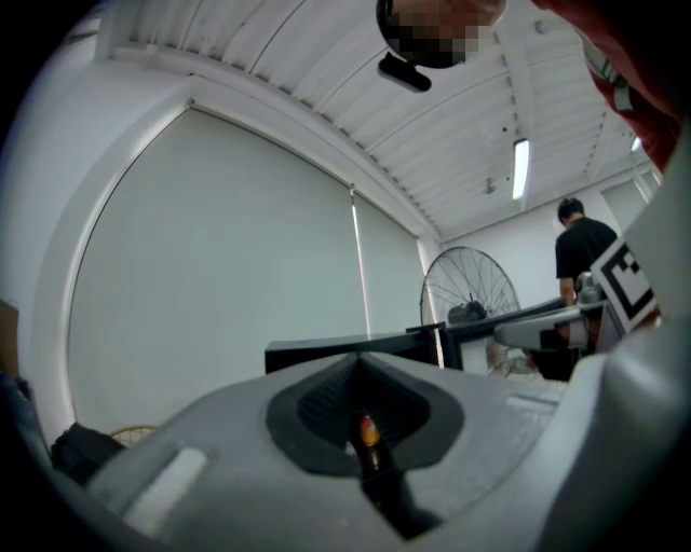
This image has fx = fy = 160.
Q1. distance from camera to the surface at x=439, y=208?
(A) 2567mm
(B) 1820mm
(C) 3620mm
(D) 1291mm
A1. A

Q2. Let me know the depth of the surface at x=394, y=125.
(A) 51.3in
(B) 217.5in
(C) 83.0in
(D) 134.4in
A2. A

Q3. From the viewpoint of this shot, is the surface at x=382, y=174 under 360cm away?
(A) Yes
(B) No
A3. A

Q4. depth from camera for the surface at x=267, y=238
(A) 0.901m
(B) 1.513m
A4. A

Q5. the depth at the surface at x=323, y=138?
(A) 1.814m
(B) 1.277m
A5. B

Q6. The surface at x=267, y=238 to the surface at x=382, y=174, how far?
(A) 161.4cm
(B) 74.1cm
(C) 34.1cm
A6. A

